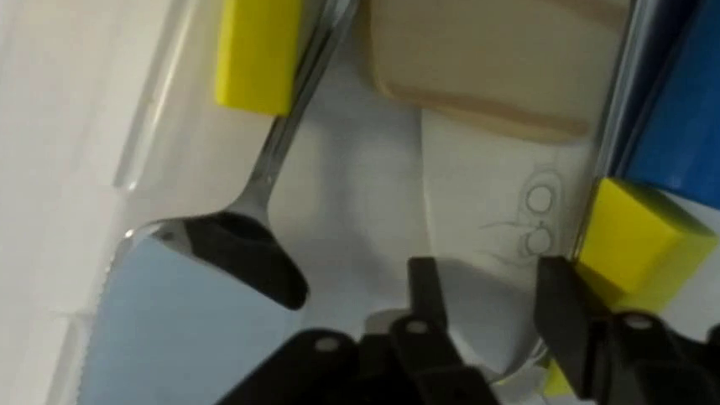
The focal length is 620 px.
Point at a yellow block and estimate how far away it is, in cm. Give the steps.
Pixel: (649, 242)
Endpoints: (590, 214), (681, 284)
Apparent span = √((681 − 590)² + (284 − 214)²) = 115 px
True span ≈ 2.9 cm
Distance = focal length × true span ÷ apparent span = 620 × 2.9 ÷ 115 = 15.6 cm
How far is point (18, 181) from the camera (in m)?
0.157
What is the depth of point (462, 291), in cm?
18.1
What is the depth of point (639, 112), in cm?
16.9
